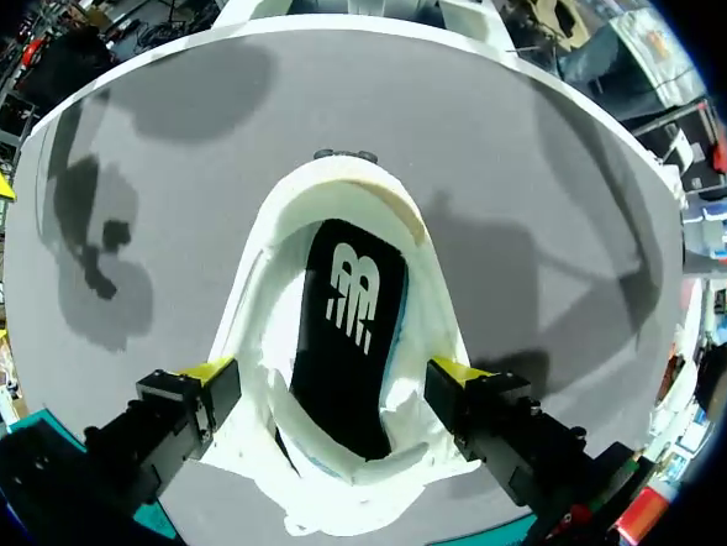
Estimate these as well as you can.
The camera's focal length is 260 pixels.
The estimated depth of point x=336, y=52 from the camera is eighteen centimetres.
The depth at point x=346, y=145 is eighteen centimetres.
The depth of point x=145, y=353 is eighteen centimetres.
The vector from point x=241, y=148 to point x=346, y=145 has a length of nine centimetres.
